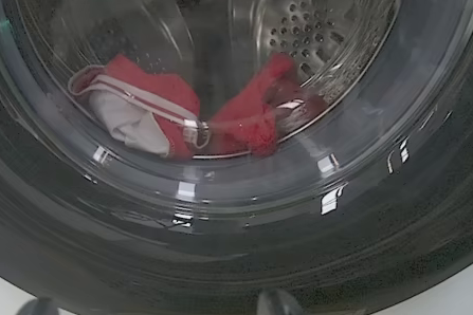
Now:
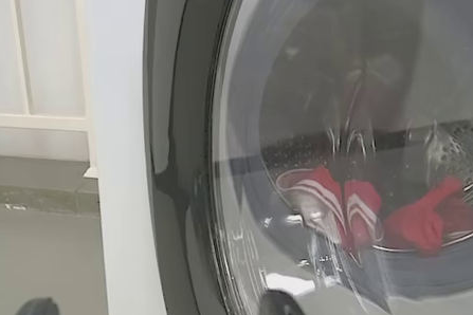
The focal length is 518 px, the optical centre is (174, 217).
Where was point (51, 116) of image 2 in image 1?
out of view
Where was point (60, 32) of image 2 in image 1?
out of view
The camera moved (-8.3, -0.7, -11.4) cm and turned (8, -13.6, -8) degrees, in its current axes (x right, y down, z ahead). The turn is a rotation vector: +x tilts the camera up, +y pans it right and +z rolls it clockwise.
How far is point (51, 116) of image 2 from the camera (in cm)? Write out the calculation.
Same point in image 1: out of view, so can't triangulate
Depth ≈ 124.7 cm
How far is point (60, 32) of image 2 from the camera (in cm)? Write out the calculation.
Same point in image 1: out of view, so can't triangulate
Depth ≈ 114.9 cm
